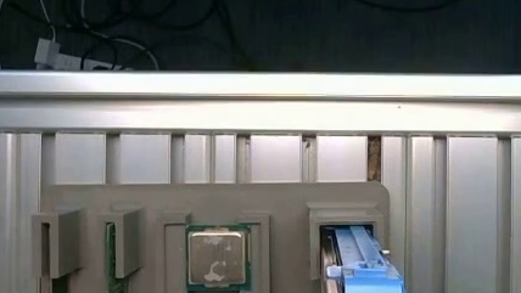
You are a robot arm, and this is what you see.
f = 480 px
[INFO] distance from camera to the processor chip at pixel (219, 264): 11 in.
